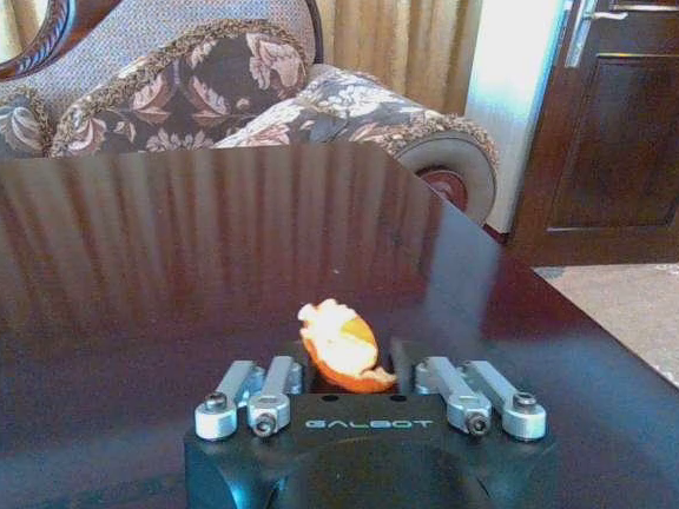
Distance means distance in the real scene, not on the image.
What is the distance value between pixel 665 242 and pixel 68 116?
7.183ft

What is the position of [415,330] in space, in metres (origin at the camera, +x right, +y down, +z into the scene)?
(0.042, 0.042, 0.257)

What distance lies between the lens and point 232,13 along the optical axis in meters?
1.375

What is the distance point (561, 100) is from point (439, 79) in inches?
37.16

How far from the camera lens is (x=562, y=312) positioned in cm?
28.0

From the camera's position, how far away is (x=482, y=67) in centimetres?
188.4

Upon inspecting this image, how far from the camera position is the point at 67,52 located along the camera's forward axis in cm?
134.7

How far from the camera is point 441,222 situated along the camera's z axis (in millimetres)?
374

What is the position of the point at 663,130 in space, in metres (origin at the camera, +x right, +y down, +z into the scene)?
(1.150, -0.443, 1.638)

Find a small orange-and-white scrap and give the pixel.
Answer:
(341, 345)

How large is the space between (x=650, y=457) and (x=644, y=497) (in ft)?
0.074

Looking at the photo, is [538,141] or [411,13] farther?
[411,13]

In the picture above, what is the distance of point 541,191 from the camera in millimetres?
1712

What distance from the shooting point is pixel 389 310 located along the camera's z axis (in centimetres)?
27.0

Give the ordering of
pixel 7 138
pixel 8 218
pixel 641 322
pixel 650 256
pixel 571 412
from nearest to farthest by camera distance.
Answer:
pixel 571 412 < pixel 8 218 < pixel 7 138 < pixel 641 322 < pixel 650 256

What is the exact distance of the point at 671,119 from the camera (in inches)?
63.86

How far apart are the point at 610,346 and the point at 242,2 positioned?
4.794 feet

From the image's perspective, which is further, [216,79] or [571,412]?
[216,79]
